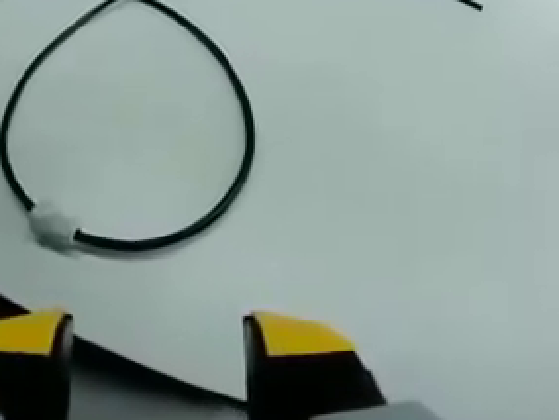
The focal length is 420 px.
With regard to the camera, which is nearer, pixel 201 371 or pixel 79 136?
pixel 201 371

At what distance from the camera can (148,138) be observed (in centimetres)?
28.2

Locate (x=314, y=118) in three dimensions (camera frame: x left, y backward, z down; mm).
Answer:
(-28, -307, -67)

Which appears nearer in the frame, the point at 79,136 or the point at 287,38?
the point at 79,136

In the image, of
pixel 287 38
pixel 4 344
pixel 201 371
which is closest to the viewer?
pixel 4 344

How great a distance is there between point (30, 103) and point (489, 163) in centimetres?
37.9

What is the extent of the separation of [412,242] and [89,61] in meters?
0.298

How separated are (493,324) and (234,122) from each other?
23.5cm

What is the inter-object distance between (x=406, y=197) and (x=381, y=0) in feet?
0.798

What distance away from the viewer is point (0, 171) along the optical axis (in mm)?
251

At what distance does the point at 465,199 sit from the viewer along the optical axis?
0.940 feet

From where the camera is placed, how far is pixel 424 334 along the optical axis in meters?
0.237

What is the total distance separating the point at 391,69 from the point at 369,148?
0.312 ft

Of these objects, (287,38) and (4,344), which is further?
(287,38)

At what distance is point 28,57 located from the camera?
31.2cm

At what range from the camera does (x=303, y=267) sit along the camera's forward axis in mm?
249

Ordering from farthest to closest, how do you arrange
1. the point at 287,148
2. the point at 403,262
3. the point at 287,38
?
the point at 287,38 > the point at 287,148 > the point at 403,262

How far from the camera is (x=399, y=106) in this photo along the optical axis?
32.4cm

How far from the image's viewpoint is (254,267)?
0.805ft

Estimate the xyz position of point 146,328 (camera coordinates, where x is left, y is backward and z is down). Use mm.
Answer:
(71, -219, 69)

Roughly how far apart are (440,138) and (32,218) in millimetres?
303

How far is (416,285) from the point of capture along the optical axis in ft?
0.825

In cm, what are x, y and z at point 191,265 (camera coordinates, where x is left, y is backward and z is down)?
(5.1, -24.1, 3.4)
